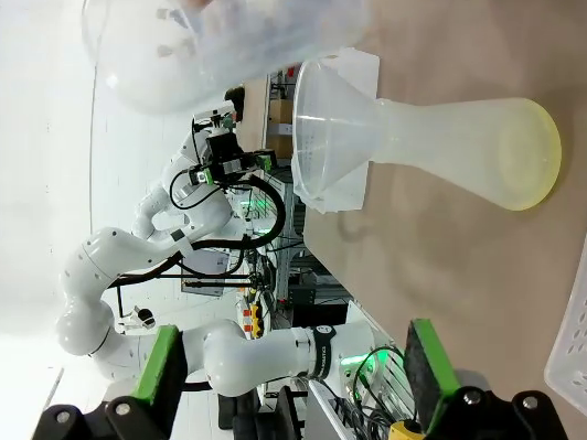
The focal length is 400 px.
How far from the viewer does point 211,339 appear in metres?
0.829

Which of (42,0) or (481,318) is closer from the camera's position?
(481,318)

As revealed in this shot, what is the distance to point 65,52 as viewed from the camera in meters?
3.582

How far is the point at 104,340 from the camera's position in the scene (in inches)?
29.86

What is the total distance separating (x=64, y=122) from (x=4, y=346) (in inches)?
105.69

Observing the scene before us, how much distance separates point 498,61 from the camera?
36.5 cm

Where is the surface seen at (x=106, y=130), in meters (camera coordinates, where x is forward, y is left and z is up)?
(3.934, 2.009, 0.974)

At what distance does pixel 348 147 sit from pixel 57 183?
4492 millimetres

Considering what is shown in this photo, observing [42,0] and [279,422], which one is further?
[42,0]

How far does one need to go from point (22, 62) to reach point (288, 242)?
379.7 centimetres

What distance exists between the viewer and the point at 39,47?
3477mm

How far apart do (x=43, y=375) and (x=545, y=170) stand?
438.9cm

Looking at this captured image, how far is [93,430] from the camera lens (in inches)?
3.38

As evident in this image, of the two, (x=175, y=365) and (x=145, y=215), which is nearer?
(x=175, y=365)

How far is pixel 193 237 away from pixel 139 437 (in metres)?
0.789

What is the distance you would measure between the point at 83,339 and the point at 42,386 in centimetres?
346.2

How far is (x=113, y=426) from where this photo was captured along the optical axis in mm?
83

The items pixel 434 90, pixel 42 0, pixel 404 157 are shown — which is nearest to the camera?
pixel 404 157

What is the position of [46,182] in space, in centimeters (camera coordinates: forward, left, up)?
(386.0, 273.1, 43.0)

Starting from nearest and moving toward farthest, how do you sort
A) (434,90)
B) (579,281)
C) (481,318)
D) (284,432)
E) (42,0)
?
(579,281), (481,318), (434,90), (284,432), (42,0)

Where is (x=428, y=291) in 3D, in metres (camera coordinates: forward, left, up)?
(0.490, -0.174, -0.091)

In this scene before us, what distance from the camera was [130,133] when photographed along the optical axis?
13.187ft

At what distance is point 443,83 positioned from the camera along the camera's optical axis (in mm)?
465
